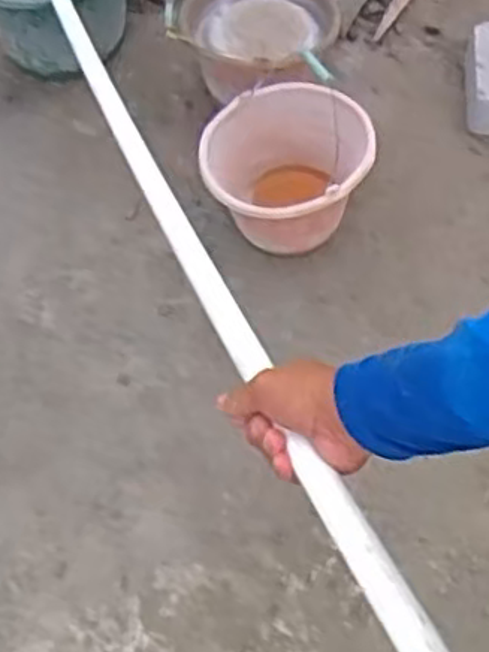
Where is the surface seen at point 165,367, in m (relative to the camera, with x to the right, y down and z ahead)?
(-0.130, 0.066, 1.523)

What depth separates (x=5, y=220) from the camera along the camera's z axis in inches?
64.08

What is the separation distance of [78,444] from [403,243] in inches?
25.07

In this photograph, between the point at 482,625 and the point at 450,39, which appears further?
the point at 450,39

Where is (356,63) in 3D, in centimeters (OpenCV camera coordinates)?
(22.3, -52.1, 178.7)

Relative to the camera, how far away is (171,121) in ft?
5.649

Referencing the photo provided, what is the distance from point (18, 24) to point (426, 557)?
114.2 cm

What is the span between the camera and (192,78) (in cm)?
188.3

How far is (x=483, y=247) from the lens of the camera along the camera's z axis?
62.10 inches

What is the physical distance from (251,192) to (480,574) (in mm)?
756

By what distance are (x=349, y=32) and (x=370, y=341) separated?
70.6cm

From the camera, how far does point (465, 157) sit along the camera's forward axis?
1664 millimetres

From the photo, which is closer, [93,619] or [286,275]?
[93,619]

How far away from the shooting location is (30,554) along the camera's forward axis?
1380 mm

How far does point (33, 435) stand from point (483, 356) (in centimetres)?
108.8

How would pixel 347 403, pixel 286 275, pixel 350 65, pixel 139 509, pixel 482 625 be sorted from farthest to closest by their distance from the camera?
1. pixel 350 65
2. pixel 286 275
3. pixel 139 509
4. pixel 482 625
5. pixel 347 403

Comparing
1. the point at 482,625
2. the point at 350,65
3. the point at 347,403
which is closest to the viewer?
the point at 347,403

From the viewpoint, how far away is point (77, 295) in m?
1.575

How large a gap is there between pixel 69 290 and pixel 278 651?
67.1 cm

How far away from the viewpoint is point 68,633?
133.0cm

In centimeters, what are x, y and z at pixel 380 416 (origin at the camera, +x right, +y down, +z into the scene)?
(8.5, 5.6, 57.9)

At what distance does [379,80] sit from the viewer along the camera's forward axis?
69.71 inches

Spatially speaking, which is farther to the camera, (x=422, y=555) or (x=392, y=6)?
(x=392, y=6)
